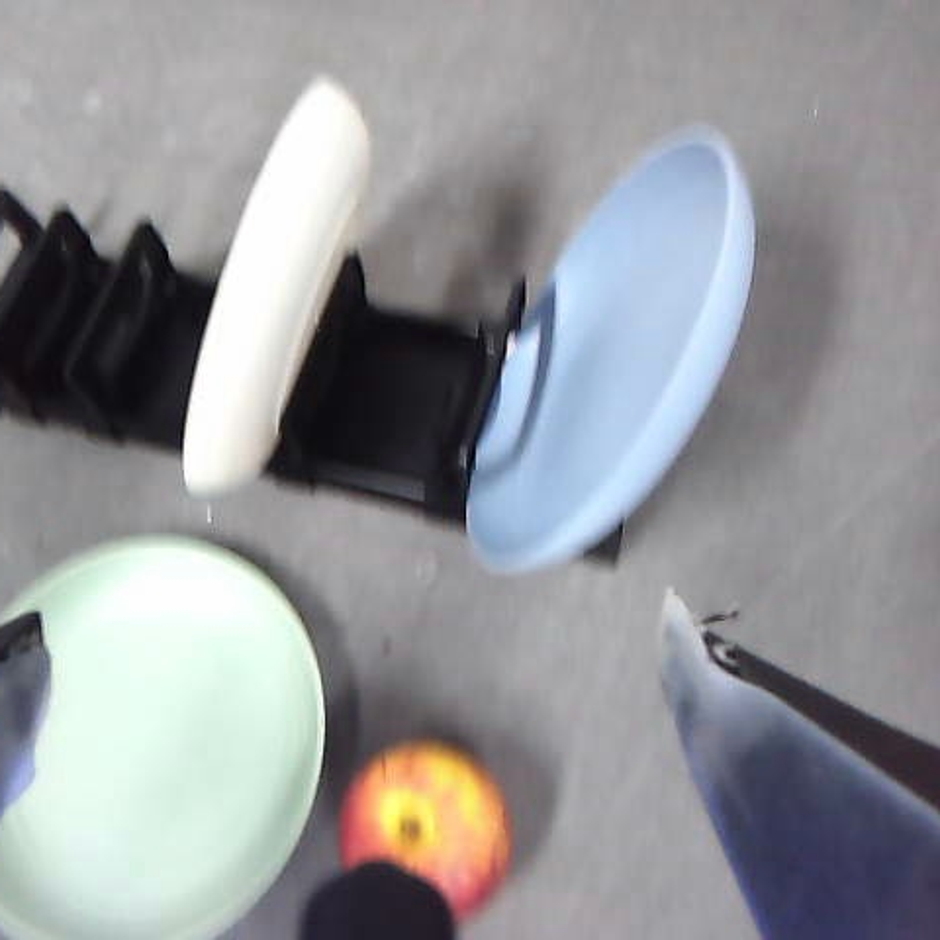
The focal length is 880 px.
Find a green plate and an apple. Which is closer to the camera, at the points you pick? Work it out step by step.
Green plate: pixel (159, 817), depth ≈ 43.6 cm
Apple: pixel (423, 811), depth ≈ 35.6 cm
Compare the depths: 35.6 < 43.6
Closer to the camera: apple
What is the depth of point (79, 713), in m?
0.467
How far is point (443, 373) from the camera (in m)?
0.498
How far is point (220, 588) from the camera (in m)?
0.468
